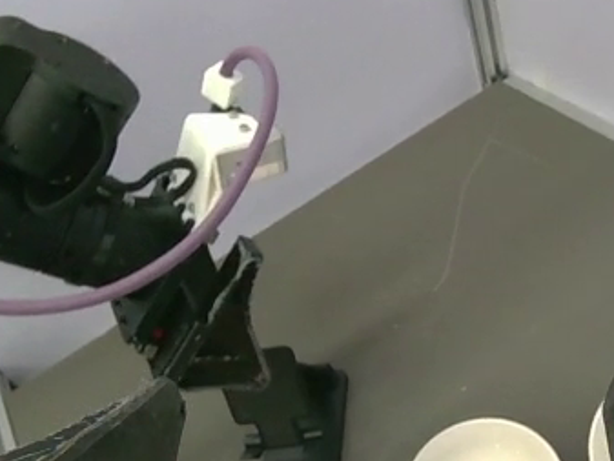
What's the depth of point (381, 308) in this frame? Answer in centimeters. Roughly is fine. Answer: Approx. 72 cm.
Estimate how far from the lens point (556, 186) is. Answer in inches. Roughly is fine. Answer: Approx. 30 in.
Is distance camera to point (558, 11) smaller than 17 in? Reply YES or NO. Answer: NO.
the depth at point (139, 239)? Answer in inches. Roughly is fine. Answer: Approx. 16 in.
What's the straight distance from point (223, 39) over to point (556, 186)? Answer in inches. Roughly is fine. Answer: Approx. 16 in.
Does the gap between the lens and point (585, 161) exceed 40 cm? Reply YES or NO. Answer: YES.
